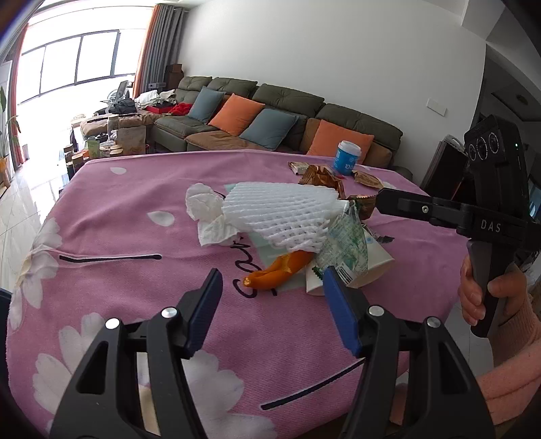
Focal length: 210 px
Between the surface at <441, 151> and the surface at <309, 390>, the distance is 162.8 cm.
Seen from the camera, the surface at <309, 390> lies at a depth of 10.3 cm.
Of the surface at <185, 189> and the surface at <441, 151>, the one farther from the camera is the surface at <441, 151>.
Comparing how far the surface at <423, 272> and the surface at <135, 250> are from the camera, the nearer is the surface at <135, 250>.
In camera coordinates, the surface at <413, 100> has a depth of 114.7 cm.
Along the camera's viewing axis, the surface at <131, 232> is 16.2 cm out.
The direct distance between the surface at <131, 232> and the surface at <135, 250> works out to 2.4 cm.
